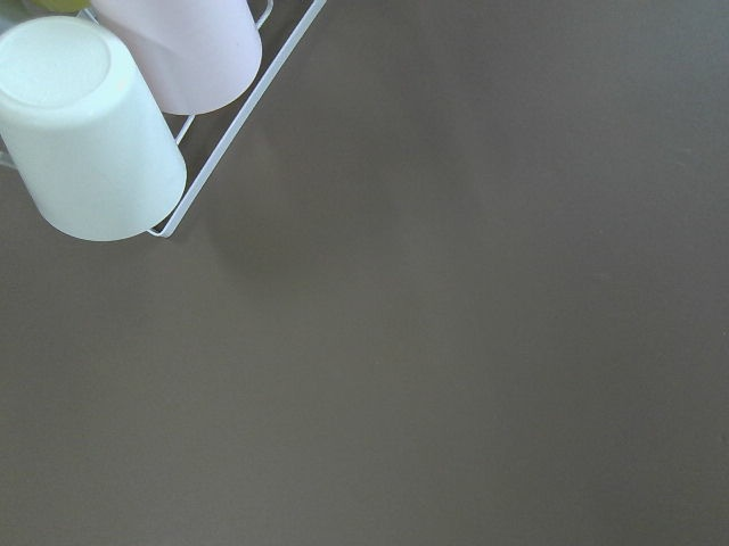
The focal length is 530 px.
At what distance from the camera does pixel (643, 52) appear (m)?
Around 0.357 m.
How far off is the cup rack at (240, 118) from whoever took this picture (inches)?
Around 14.1 in.
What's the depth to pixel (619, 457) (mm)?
Around 360 mm.
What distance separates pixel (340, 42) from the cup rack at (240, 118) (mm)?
Around 85 mm.
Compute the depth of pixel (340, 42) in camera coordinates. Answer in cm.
Around 35.9 cm.
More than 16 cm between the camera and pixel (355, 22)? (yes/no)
Yes.
